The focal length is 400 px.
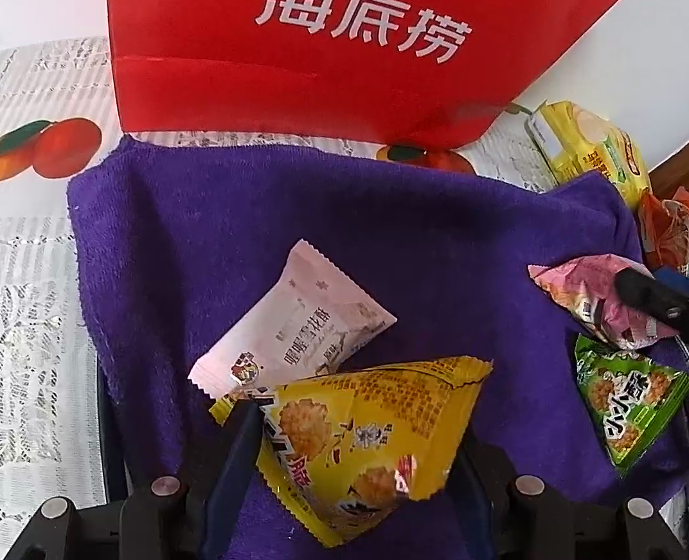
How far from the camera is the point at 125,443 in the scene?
0.340ft

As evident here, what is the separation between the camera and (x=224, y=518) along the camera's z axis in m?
0.071

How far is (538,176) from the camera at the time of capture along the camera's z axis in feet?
0.997

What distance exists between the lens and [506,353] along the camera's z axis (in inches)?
7.84

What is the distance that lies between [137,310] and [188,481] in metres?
0.070

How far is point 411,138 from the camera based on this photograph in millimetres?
239

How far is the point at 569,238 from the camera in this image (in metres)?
0.243

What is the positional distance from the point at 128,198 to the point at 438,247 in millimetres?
152

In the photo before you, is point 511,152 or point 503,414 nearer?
point 503,414

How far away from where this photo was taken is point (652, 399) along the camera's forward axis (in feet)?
0.525

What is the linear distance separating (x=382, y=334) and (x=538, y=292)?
11.9 centimetres

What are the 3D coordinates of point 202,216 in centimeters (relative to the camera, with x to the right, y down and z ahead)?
(-5.9, -2.7, 15.5)

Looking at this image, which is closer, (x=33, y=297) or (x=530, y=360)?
(x=33, y=297)

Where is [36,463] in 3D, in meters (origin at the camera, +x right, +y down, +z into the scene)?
(-0.119, 0.067, 0.105)

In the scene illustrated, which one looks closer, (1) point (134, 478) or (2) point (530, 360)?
(1) point (134, 478)

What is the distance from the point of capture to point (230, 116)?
7.66 inches

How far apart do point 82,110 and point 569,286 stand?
0.315 m
